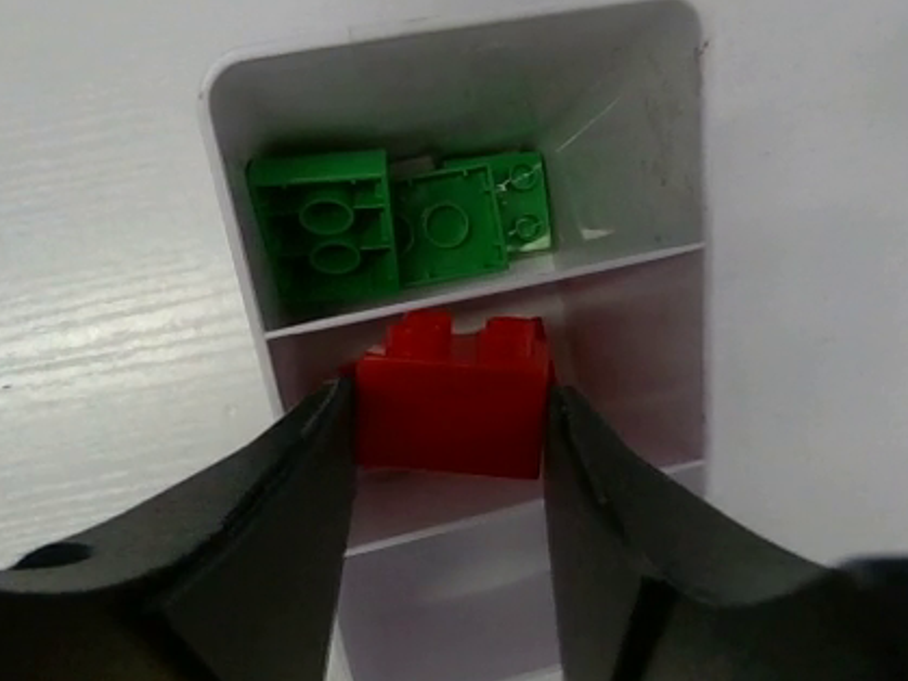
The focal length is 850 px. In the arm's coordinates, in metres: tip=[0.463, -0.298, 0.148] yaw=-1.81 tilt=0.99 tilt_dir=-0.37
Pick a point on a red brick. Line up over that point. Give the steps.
Red brick: at (454, 408)
Spot straight below the gripper: (448, 396)
Gap right in the picture ≈ 0.000 m
Gap up in the picture ≈ -0.002 m
Picture right, in the arm's axes = (cos(yaw), sin(yaw)) = (cos(-1.81), sin(-1.81)) = (-0.237, -0.972)
Picture up, in the arm's axes = (-sin(yaw), cos(yaw)) = (0.972, -0.237)
Move = gap right * picture right + gap up * picture up = 0.000 * (-0.237, -0.972) + (-0.002) * (0.972, -0.237) = (-0.002, 0.000) m
New position = tip + move = (0.463, -0.298) + (-0.002, 0.000) = (0.461, -0.298) m
Length of the move = sqrt((-0.002)^2 + 0.000^2) = 0.002 m
Lined up before the move (within 0.02 m)? 0.002 < 0.02, so yes
